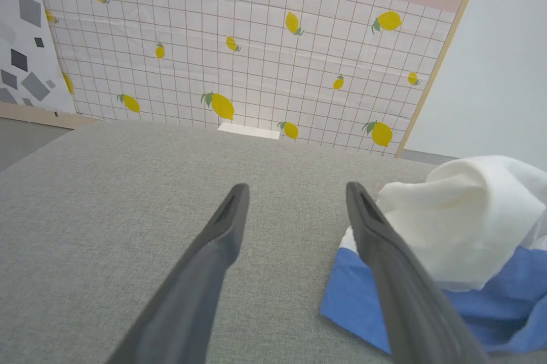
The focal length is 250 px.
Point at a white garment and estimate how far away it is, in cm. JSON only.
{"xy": [490, 205], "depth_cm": 11.9}
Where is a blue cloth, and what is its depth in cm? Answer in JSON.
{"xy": [542, 306], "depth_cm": 15.4}
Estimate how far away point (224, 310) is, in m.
0.172
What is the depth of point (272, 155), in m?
0.357
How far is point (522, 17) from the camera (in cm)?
82.6
